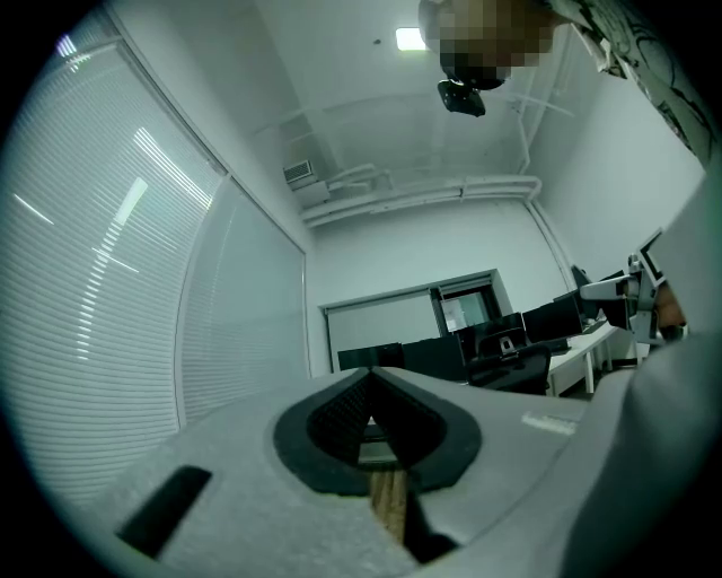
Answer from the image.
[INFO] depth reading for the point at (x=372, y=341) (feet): 6
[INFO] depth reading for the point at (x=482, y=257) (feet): 6
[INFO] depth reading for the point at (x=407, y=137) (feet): 6
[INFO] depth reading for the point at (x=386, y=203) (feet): 6
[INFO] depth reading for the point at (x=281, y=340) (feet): 4
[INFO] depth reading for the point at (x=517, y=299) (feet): 5
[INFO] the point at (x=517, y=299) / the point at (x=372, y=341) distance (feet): 6
